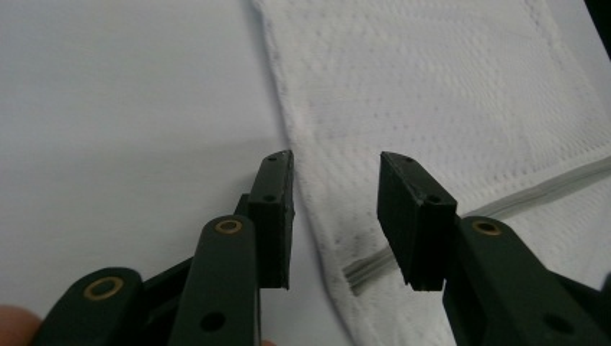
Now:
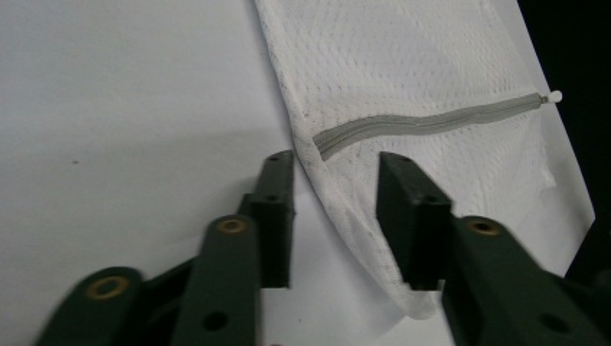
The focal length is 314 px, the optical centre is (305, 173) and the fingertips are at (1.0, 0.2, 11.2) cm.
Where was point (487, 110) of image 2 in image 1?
[556, 184]
